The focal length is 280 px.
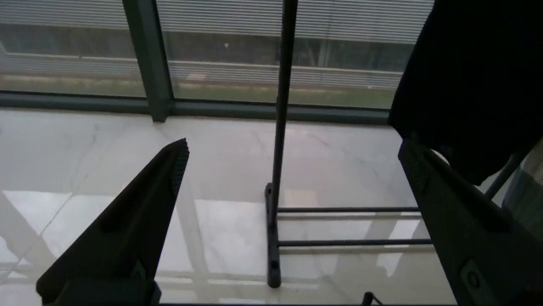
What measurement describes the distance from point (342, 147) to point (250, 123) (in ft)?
1.71

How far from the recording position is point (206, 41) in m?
1.48

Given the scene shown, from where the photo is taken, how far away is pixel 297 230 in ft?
3.37

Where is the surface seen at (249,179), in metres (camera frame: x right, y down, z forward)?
(-0.086, 0.110, 1.243)

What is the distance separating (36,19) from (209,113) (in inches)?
38.99

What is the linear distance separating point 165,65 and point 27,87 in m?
0.93

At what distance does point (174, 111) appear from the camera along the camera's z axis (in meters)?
1.60

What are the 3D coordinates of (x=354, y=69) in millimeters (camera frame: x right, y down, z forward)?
(470, -475, 1522)

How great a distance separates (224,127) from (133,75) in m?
0.62

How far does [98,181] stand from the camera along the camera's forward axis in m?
1.19

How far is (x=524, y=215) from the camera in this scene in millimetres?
907

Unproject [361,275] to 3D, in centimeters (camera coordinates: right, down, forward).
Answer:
(29.5, 38.6, 88.5)

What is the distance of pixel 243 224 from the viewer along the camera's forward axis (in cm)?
103.0

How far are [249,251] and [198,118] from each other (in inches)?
36.13

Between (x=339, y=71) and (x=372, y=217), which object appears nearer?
(x=372, y=217)

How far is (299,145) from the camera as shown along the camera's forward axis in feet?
4.69

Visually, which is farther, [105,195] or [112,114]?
[112,114]

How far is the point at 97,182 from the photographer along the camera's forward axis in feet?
3.88

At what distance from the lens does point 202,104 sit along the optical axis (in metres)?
1.63

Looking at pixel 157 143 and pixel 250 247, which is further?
pixel 157 143

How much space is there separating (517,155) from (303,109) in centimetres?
104.9
